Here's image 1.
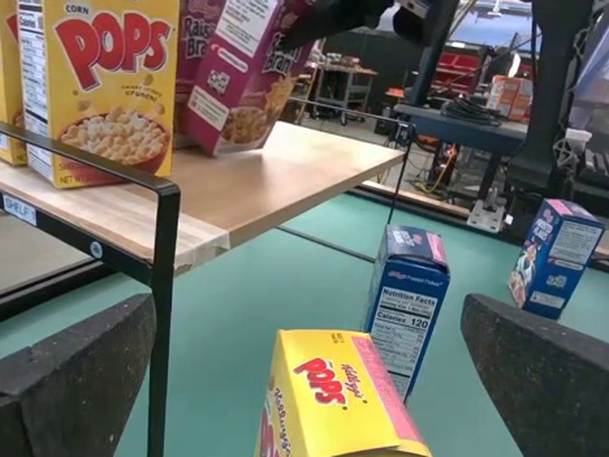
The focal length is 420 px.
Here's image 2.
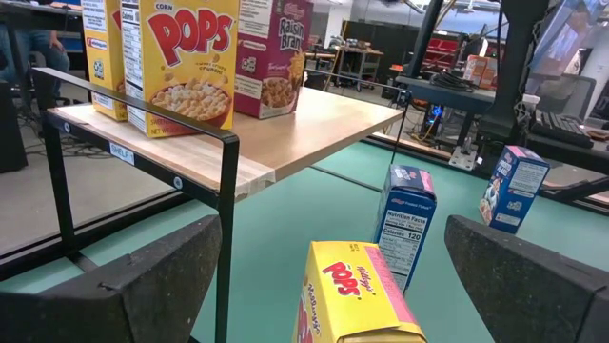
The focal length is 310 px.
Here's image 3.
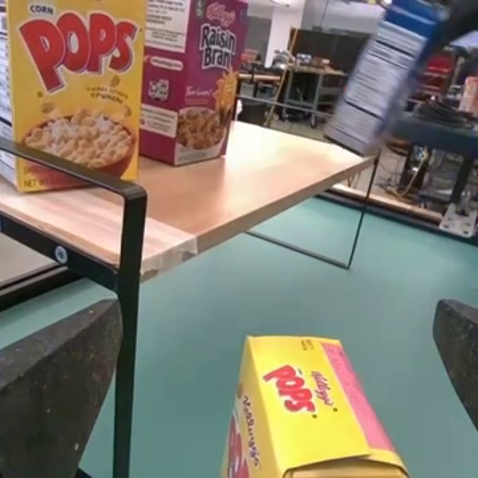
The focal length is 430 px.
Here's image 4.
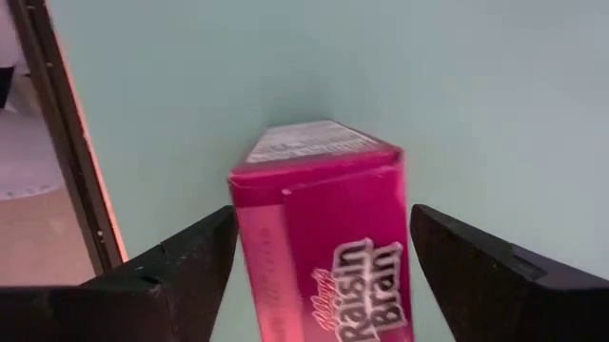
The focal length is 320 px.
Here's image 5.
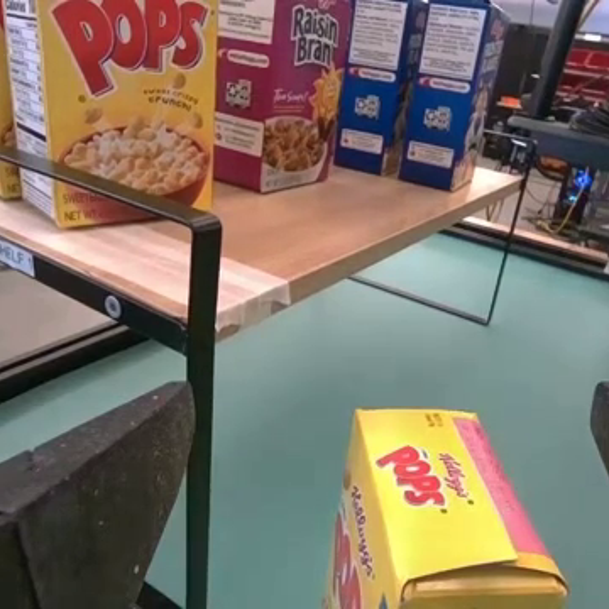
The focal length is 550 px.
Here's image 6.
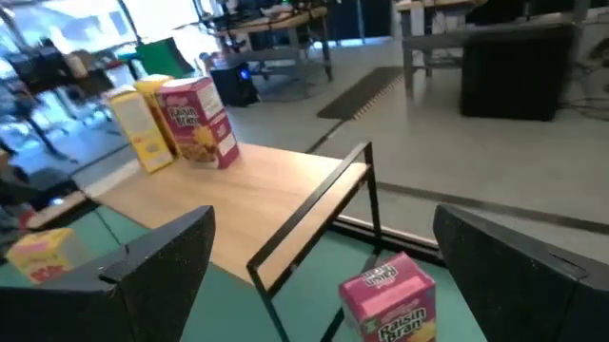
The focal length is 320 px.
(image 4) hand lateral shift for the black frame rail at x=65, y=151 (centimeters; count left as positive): 16.4
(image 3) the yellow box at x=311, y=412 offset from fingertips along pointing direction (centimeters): 2.2
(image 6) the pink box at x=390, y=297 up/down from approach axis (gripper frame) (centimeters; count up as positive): -13.2
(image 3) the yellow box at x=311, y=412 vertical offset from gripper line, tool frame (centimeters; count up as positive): -4.9
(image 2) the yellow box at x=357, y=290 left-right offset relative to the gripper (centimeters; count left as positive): -1.4
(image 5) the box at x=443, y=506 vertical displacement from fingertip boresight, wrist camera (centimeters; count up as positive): -4.2
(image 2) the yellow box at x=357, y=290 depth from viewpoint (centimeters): 15.0
